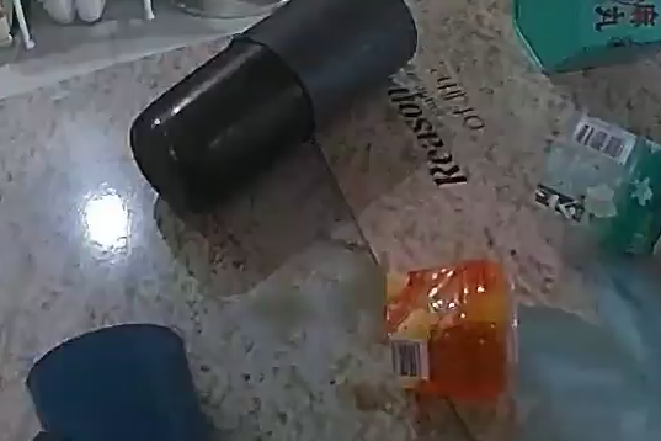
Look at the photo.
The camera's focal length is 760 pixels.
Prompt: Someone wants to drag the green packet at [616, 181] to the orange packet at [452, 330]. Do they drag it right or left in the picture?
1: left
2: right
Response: 1: left

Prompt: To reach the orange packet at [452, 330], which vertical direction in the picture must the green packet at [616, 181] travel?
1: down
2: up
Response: 1: down

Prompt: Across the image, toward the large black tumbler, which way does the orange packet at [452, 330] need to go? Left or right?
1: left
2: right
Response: 1: left

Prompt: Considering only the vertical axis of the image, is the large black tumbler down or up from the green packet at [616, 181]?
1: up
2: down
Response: 1: up

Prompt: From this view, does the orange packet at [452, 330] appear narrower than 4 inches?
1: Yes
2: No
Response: 1: Yes

